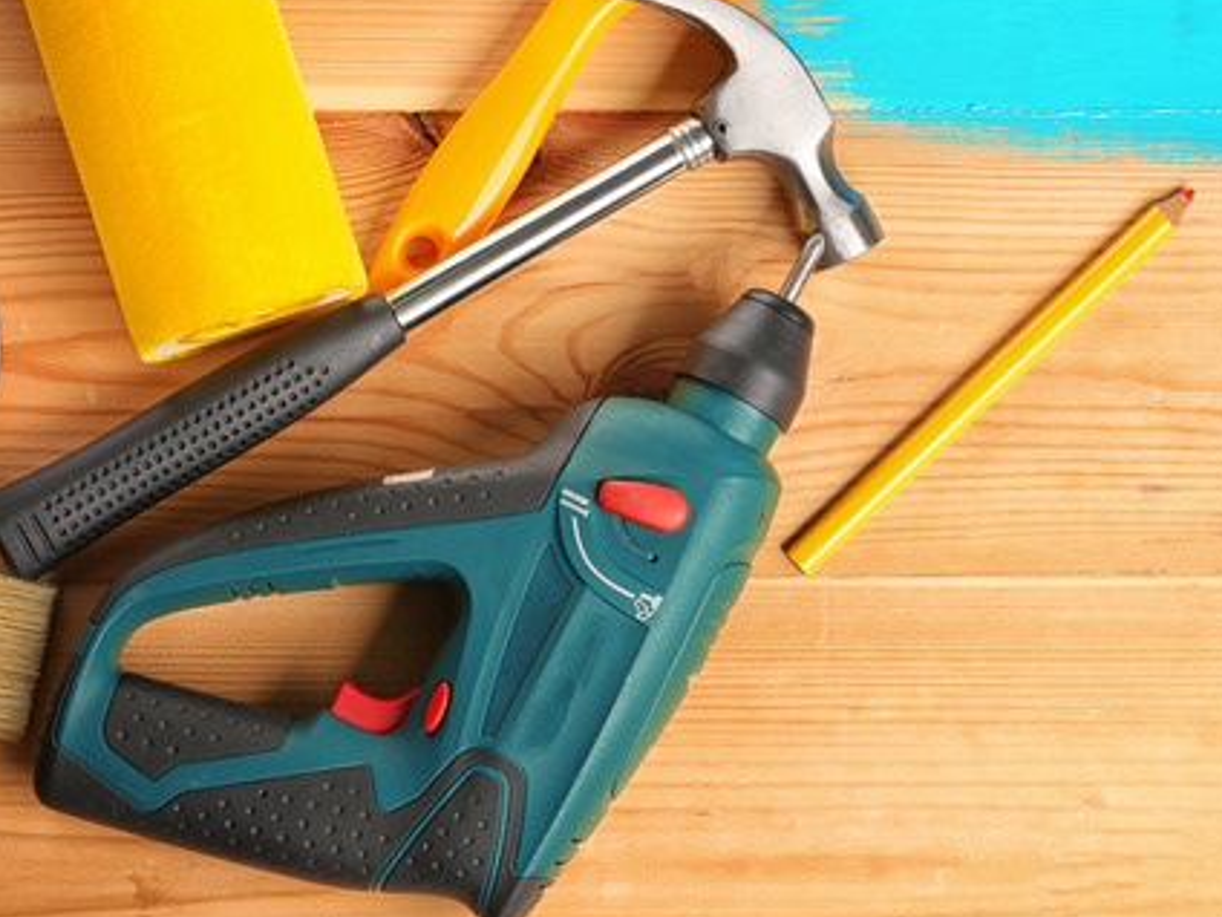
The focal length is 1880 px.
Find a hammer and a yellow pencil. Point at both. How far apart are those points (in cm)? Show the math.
Hammer: pixel (376, 327), depth ≈ 60.1 cm
Yellow pencil: pixel (987, 382), depth ≈ 64.1 cm
Offset in the image plane ≈ 20.3 cm
Depth offset = 64.1 - 60.1 = 4.0 cm
Distance = sqrt(offset in the image plane^2 + depth offset^2) = sqrt(20.3^2 + 4.0^2) = 20.7 cm
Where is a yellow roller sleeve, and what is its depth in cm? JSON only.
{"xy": [162, 36], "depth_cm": 56.7}
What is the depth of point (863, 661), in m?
0.646
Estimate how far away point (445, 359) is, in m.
0.646
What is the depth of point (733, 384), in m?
0.598
